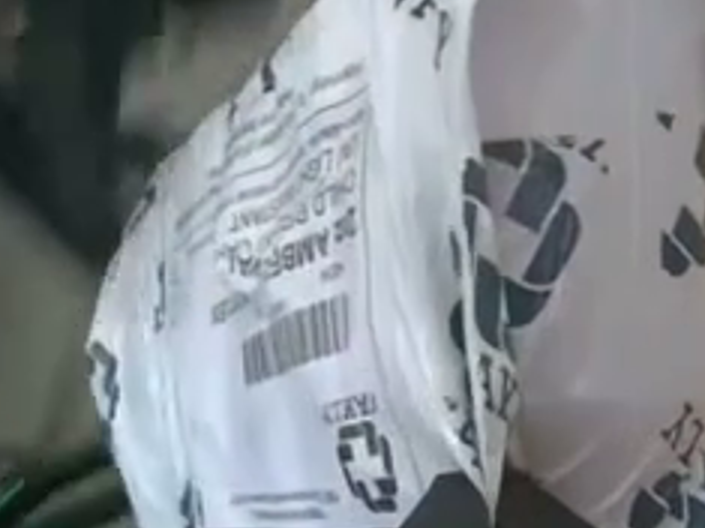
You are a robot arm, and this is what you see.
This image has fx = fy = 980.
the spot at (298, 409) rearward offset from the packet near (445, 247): 2.0 cm
